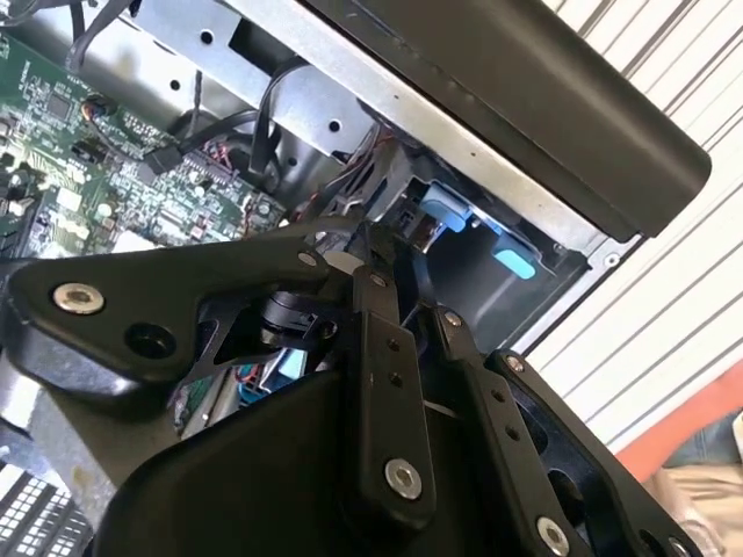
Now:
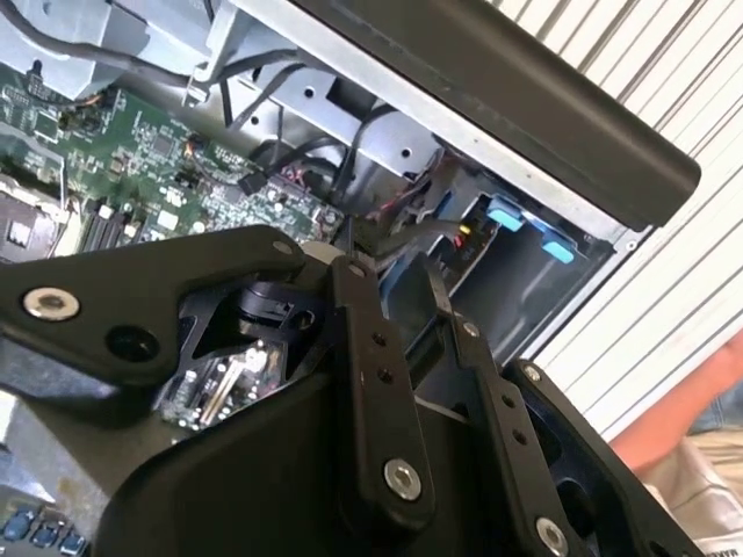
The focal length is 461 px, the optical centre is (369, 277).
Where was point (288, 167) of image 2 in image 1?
[211, 143]
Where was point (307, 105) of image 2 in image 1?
[203, 53]
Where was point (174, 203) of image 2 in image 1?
[76, 179]
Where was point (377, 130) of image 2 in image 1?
[296, 92]
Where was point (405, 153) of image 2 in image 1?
[334, 126]
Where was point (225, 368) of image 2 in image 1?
hidden
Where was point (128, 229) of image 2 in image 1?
[13, 206]
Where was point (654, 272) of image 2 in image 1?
[641, 293]
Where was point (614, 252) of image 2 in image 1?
[589, 268]
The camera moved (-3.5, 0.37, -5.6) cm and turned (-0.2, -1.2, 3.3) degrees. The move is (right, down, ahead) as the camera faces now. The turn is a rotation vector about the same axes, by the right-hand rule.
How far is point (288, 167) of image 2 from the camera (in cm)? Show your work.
Match in image 1: (211, 143)
Lens distortion: small
With the camera's turn undone = (211, 143) rotated by (0.2, 1.2, -3.3) degrees = (214, 151)
Disparity in x = 214 - 288 = -74 px
Pixels from centre = 214 - 369 = -155 px
Depth = (focal length * move right - pixels from centre * move ahead) / disparity = (461 * (-3.5) - (-155) * (-5.6)) / (-74) = (-1613.5 - 868) / (-74) = -2481.5 / (-74) = 33.5 cm
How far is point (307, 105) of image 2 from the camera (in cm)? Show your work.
Match in image 1: (203, 53)
Lens distortion: small
With the camera's turn undone = (203, 53) rotated by (0.2, 1.2, -3.3) degrees = (201, 62)
Disparity in x = 201 - 307 = -106 px
Pixels from centre = 201 - 369 = -168 px
Depth = (focal length * move right - pixels from centre * move ahead) / disparity = (461 * (-3.5) - (-168) * (-5.6)) / (-106) = (-1613.5 - 940.8) / (-106) = -2554.3 / (-106) = 24.1 cm
